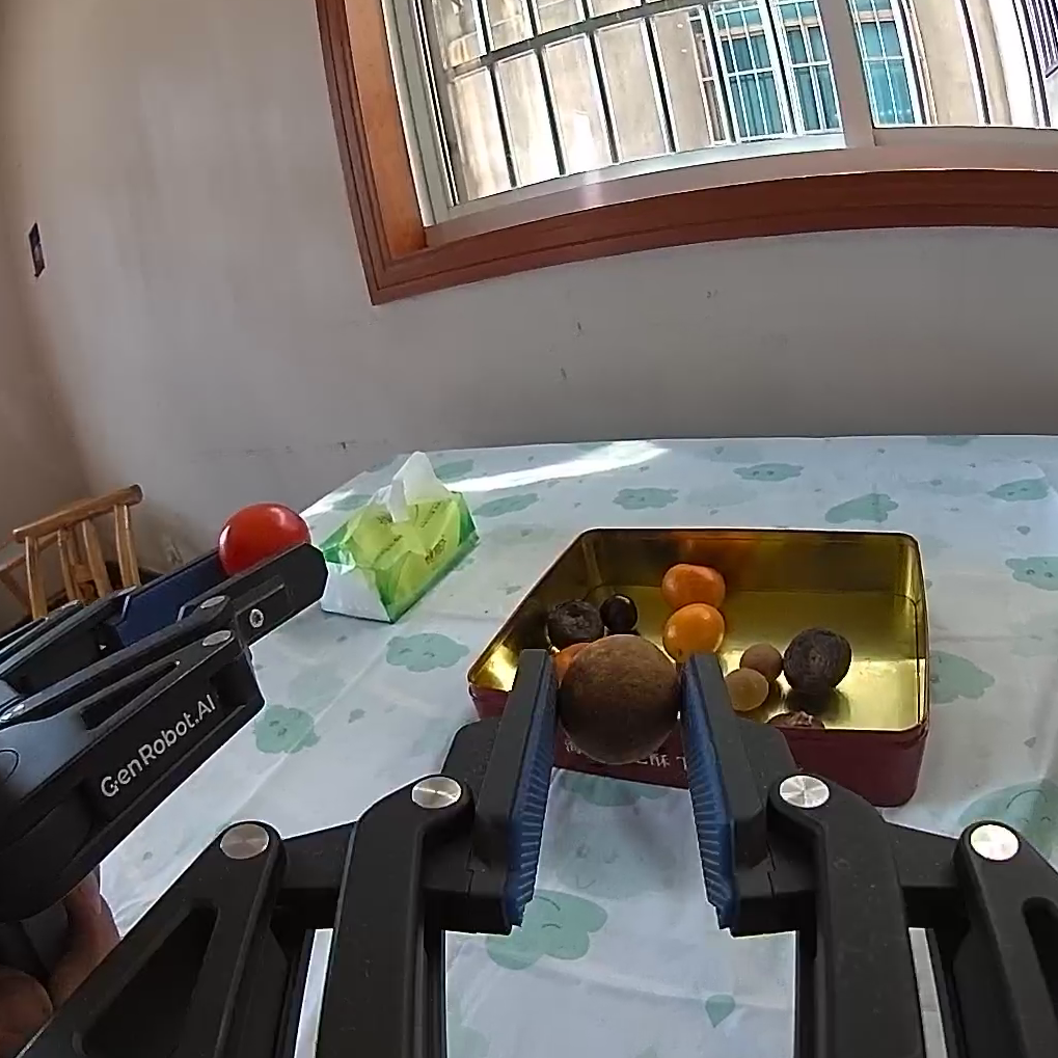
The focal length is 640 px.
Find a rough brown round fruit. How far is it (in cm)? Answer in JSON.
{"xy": [619, 699], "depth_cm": 11.3}
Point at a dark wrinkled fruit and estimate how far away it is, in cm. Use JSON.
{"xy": [572, 624], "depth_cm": 40.3}
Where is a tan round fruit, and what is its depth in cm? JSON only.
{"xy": [752, 684], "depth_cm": 33.2}
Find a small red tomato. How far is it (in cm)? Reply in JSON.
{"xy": [261, 530], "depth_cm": 17.7}
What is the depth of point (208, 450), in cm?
138.9
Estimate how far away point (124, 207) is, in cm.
116.1
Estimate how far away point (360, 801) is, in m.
0.316
